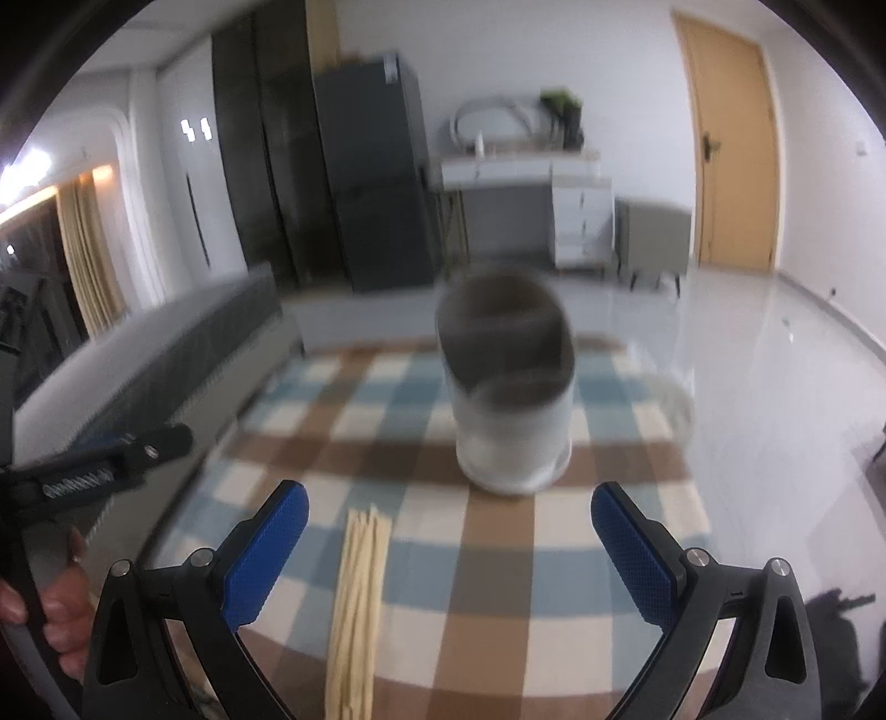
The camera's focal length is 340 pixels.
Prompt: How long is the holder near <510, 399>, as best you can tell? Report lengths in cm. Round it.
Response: 21

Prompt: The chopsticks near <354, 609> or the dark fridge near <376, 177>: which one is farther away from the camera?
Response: dark fridge

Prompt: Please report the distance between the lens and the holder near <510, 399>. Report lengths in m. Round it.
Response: 0.27

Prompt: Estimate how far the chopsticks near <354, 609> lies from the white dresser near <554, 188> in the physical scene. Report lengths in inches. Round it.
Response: 73

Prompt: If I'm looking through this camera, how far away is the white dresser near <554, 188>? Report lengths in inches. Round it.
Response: 59

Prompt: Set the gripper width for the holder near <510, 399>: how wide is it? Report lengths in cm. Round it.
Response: 10

